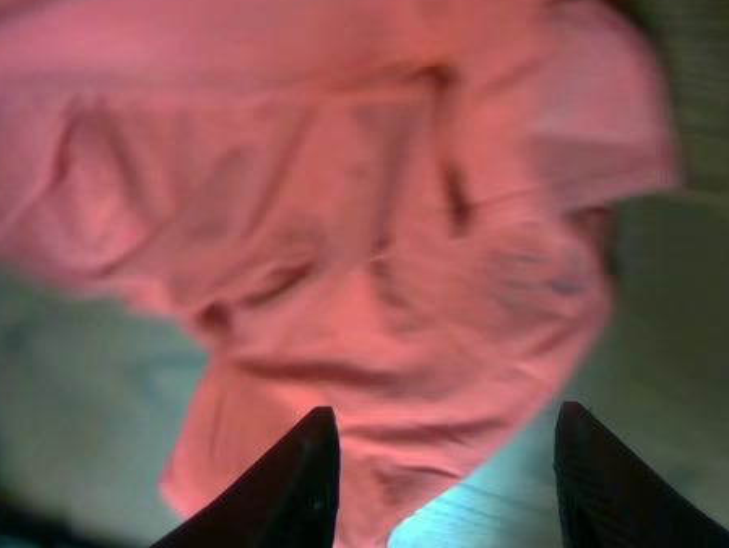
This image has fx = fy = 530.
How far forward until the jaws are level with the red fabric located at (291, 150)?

Approximately 30.1 centimeters

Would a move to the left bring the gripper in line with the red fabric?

Yes

